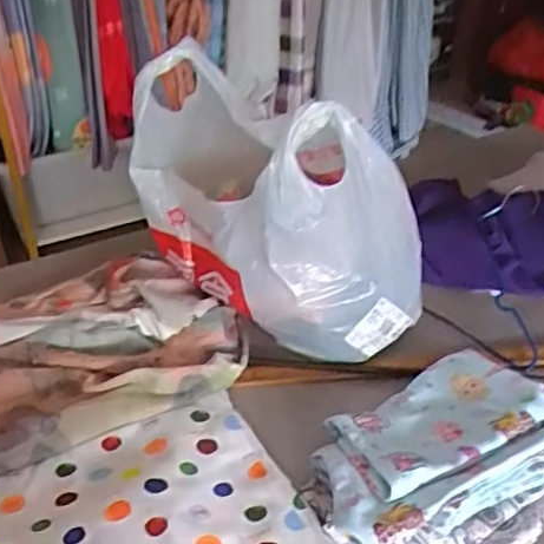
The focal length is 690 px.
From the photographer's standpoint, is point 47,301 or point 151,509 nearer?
point 151,509

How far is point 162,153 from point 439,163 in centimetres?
79.4

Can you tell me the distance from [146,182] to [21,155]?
1432 millimetres

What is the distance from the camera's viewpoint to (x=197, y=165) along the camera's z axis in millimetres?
823

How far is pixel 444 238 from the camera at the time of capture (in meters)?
0.887

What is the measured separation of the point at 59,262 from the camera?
91.9 cm

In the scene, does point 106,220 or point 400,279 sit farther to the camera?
point 106,220

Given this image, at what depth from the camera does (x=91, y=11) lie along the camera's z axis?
1803mm

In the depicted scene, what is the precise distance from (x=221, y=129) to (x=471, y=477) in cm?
44.0

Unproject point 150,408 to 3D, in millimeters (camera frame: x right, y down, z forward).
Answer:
(-120, 135, 676)

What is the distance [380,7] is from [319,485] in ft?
7.727

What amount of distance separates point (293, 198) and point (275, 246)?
2.27 inches

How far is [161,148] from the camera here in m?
0.778

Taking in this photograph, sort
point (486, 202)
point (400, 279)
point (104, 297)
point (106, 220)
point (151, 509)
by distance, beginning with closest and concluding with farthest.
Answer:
point (151, 509)
point (400, 279)
point (104, 297)
point (486, 202)
point (106, 220)

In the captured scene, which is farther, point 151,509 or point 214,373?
point 214,373

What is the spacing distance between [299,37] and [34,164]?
2.911 ft

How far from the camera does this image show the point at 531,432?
23.88 inches

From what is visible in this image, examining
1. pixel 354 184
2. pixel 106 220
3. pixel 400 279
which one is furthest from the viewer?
pixel 106 220

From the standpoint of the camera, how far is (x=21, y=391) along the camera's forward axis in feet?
2.353

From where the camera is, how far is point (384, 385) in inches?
29.15

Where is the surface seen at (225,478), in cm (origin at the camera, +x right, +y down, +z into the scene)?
(-4.2, 18.7, 61.7)

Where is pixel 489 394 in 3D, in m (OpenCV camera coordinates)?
(0.205, 0.116, 0.651)

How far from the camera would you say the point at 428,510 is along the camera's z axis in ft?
1.769
